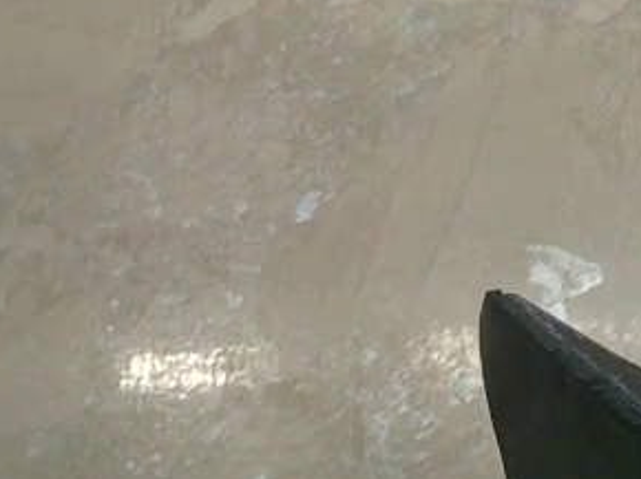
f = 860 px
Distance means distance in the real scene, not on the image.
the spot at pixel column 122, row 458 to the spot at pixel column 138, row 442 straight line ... 1 centimeter
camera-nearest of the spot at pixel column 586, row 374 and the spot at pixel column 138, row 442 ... The spot at pixel column 586, row 374
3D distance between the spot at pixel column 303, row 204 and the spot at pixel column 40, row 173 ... 12 centimeters
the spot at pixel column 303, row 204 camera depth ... 39 centimeters
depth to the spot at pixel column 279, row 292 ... 38 centimeters
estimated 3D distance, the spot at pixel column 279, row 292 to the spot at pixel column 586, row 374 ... 28 centimeters
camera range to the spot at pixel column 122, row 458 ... 37 centimeters
